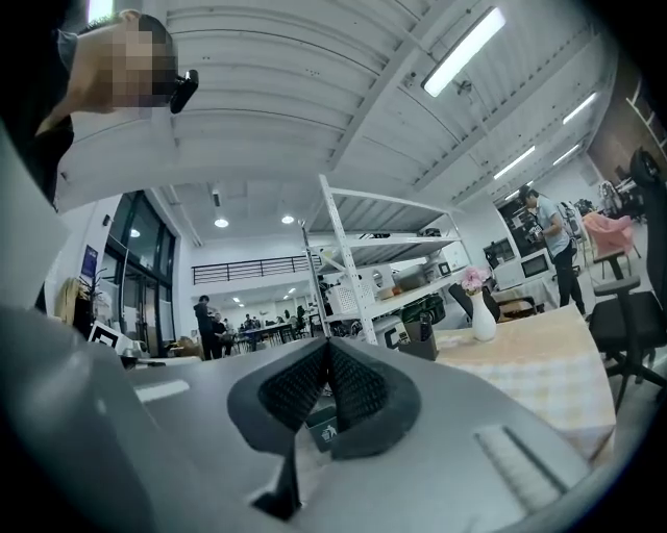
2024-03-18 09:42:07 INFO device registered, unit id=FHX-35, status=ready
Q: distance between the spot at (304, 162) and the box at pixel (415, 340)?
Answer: It comes to 2.15 m.
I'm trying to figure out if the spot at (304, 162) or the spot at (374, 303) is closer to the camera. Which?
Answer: It's the spot at (374, 303).
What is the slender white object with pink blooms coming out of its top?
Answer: It is a vase holding flowers.
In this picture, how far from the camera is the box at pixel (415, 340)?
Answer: Somewhere near 0.61 m.
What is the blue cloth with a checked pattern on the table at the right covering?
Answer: The cloth is pale yellow, not blue.
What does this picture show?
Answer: A fisheye view past a gripper's dark jaws shows a large white-ceilinged workspace with metal shelving, a cloth-covered table, chairs and several people.
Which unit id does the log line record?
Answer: The log line records the unit id FHX-35.
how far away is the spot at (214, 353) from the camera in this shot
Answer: Looks like 2.85 m.
